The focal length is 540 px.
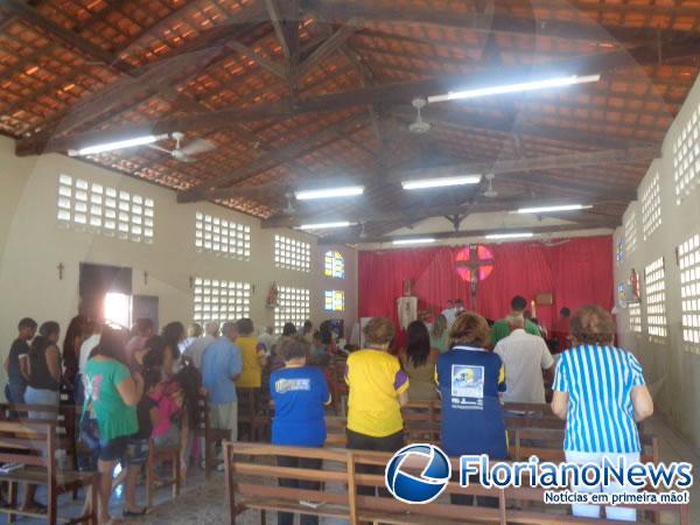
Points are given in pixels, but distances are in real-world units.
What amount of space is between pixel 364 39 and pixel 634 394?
6595 millimetres

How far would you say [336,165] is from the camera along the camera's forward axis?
11.9m

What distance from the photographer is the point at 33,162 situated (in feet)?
24.2

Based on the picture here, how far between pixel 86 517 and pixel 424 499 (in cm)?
228

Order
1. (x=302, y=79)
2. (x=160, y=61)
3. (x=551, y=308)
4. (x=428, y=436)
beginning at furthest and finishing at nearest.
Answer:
(x=551, y=308) → (x=302, y=79) → (x=160, y=61) → (x=428, y=436)

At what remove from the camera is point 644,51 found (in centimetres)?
504

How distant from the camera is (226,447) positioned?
120 inches

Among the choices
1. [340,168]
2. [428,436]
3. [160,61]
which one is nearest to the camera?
[428,436]

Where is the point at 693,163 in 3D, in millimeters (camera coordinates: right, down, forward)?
(3618, -1038, 5707)

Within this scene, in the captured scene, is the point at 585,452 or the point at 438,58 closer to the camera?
the point at 585,452

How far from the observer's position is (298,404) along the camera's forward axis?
320 cm

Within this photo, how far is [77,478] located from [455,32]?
5.89 meters

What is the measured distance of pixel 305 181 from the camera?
942cm

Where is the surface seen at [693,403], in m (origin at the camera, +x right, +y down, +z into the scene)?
(3.85, 1.57, 6.07)

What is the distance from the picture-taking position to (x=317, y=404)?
3.24 meters

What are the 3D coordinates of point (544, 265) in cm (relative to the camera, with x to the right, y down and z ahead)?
(579, 9, 1616)

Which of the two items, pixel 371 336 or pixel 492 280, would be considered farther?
pixel 492 280

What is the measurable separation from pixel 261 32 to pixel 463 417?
5.91 metres

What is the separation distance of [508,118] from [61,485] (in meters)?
7.66

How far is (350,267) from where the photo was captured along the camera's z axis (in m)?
18.3

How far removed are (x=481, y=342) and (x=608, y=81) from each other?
4.96m

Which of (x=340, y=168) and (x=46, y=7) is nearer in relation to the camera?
(x=46, y=7)

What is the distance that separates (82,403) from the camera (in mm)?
5191
